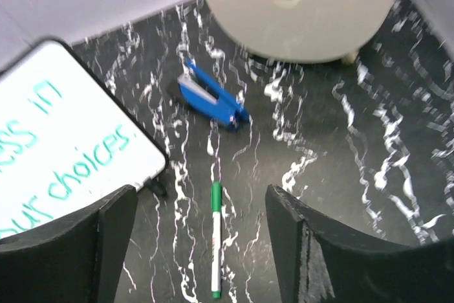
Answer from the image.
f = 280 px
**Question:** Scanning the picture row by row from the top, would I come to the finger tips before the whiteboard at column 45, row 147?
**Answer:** No.

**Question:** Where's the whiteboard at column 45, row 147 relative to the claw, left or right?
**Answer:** Looks like left.

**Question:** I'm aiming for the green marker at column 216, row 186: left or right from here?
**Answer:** Right.

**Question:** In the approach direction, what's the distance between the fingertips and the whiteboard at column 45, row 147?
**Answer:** Roughly 14.6 centimetres.

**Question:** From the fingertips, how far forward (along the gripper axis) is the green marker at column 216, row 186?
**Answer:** 13.4 centimetres forward.

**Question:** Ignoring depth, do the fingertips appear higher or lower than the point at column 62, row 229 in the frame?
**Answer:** In the frame, the fingertips appear higher than the point at column 62, row 229.

